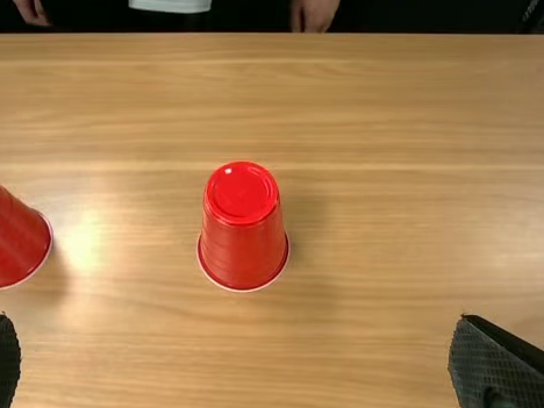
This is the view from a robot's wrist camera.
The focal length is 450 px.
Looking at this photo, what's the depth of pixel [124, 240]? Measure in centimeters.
47.5 cm
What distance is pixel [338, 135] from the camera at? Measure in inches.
21.8 in
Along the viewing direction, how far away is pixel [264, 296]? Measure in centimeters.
45.3 cm
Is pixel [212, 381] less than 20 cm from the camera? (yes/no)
no
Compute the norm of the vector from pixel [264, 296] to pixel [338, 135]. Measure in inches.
8.7 in
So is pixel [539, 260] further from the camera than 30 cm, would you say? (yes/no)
yes
